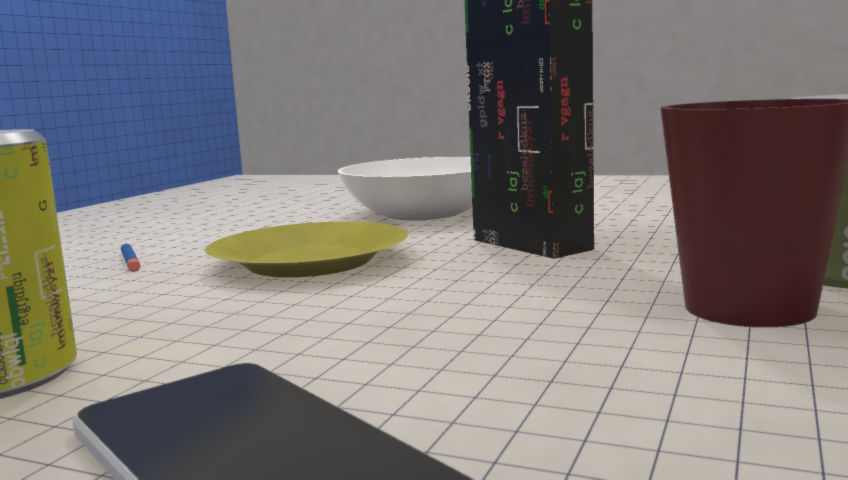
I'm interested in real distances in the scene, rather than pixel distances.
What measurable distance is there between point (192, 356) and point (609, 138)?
10.474ft

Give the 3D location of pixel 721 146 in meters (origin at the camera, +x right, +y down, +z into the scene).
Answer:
(0.134, -0.042, 0.355)

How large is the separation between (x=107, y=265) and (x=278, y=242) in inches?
4.99

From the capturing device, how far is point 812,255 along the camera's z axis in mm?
364

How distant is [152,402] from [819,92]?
10.246 feet

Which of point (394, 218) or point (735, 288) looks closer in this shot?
point (735, 288)

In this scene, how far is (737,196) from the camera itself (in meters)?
0.358

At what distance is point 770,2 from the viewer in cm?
295.6

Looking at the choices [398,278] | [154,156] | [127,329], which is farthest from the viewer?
[154,156]

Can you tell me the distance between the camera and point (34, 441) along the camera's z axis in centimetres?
29.0

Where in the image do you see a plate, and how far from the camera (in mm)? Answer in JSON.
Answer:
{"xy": [307, 247], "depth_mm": 593}

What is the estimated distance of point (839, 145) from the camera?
351 mm

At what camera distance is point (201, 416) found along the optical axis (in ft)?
0.932

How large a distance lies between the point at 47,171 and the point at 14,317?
0.066m

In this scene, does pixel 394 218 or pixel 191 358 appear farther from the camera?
pixel 394 218

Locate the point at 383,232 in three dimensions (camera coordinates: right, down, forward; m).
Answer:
(-0.030, -0.006, 0.585)

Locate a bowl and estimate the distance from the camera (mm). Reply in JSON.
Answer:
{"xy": [412, 190], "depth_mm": 663}

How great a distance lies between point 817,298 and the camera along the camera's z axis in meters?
0.378

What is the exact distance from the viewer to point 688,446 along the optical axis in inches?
10.25
